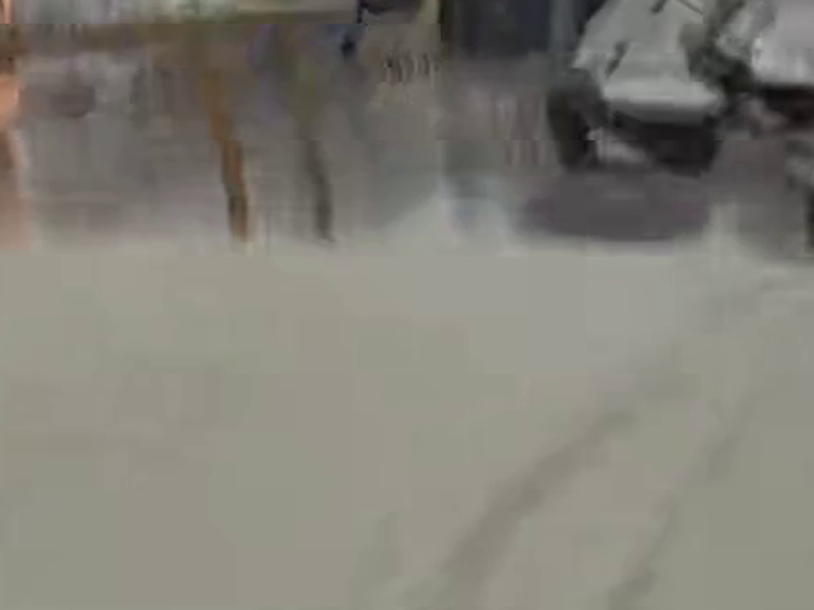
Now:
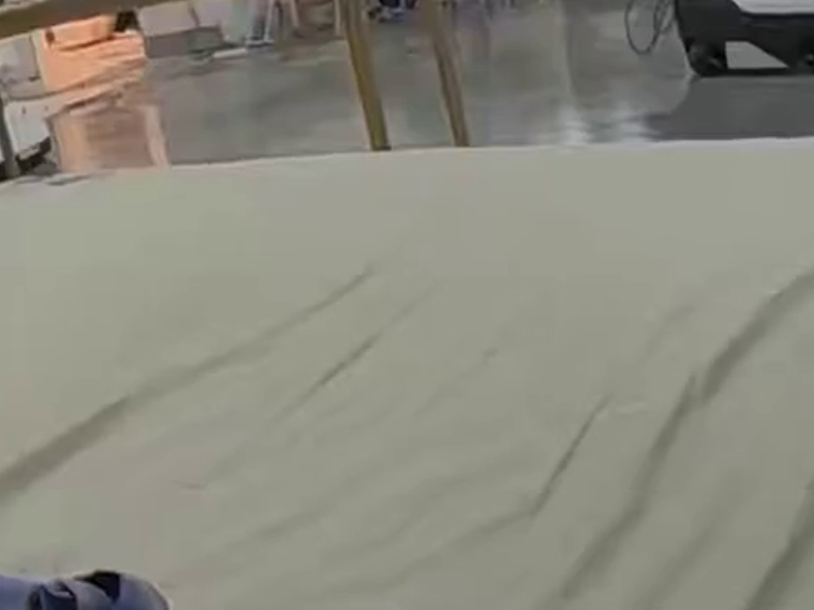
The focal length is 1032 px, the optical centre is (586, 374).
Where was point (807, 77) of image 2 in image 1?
[671, 174]
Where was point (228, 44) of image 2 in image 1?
[103, 96]
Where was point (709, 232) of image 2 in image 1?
[540, 346]
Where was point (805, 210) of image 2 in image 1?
[638, 327]
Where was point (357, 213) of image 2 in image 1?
[201, 304]
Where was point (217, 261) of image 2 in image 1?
[59, 341]
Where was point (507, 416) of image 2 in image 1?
[321, 530]
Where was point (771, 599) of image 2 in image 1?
out of view
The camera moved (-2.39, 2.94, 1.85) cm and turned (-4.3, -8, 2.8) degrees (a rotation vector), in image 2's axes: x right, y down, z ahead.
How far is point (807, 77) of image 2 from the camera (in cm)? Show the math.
Match in image 1: (671, 174)
Lens distortion: too large to triangulate
Depth ≈ 388.6 cm
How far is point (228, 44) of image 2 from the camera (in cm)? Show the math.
Match in image 1: (103, 96)
Lens distortion: too large to triangulate
Depth ≈ 701.2 cm
